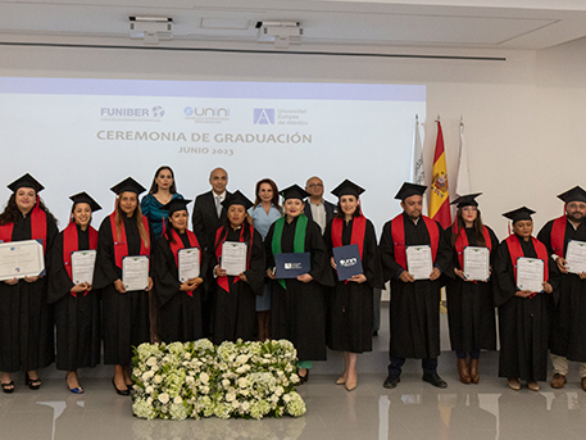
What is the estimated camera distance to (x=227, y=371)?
3935mm

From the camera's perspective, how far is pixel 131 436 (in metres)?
3.56

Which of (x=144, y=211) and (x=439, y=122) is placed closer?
(x=144, y=211)

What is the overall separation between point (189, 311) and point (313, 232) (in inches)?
47.6

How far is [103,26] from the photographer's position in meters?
6.09

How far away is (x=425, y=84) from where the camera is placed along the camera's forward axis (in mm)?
7212

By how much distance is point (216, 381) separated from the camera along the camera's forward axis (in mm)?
3971

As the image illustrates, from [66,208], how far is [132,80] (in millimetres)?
1711

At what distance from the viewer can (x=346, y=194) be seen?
4668 millimetres

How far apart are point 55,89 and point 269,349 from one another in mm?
4249

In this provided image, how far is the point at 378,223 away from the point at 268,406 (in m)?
3.64

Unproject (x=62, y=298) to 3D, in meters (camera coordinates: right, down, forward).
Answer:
(-1.82, 0.62, 4.31)

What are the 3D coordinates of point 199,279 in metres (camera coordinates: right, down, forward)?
(-0.76, 0.48, 4.52)

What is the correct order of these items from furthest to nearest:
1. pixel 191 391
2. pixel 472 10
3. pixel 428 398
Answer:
pixel 472 10 → pixel 428 398 → pixel 191 391

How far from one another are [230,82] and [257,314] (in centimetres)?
315

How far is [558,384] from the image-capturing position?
196 inches

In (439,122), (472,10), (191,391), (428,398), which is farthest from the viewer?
(439,122)

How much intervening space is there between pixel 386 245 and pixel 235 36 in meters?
3.28

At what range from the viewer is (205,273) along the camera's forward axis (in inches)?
181

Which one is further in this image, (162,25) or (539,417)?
(162,25)

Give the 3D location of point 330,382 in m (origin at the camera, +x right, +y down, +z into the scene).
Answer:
(0.31, 1.40, 4.91)

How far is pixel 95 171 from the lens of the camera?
21.2 ft
